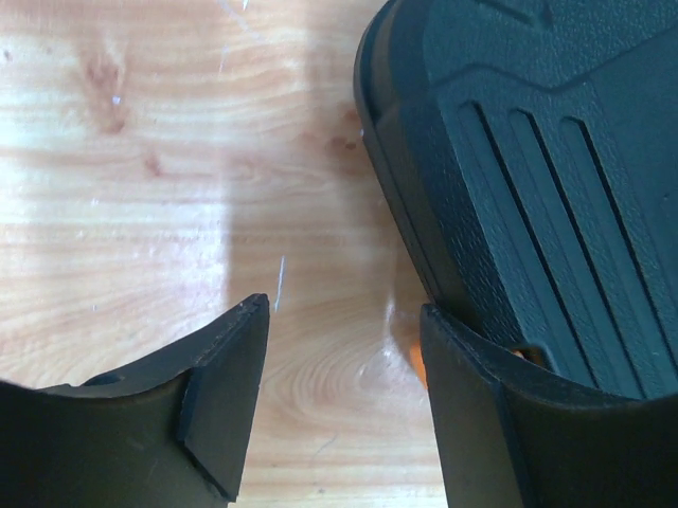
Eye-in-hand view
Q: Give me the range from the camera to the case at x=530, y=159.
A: ~10.6 cm
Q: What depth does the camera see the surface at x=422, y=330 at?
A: ~14.4 cm
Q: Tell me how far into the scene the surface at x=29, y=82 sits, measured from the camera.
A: ~14.7 cm
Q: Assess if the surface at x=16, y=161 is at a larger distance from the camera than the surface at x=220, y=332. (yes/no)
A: yes
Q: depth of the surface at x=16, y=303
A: ~15.8 cm
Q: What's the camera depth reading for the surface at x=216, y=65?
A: ~15.3 cm
